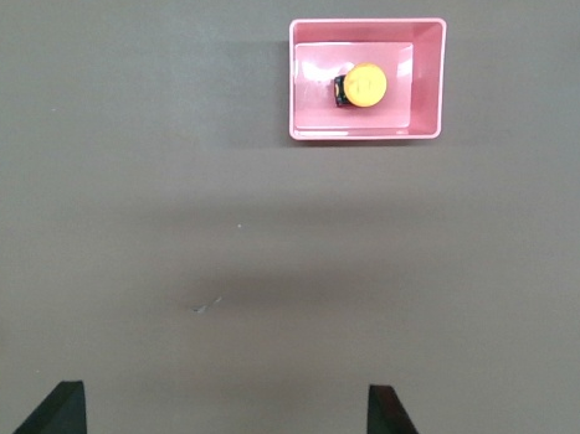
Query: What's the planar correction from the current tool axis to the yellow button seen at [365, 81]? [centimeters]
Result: Right: 10.8 centimeters / up: 15.6 centimeters.
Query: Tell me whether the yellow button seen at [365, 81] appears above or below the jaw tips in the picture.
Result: Above.
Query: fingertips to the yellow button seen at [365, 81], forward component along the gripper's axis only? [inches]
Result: 11.5 inches.
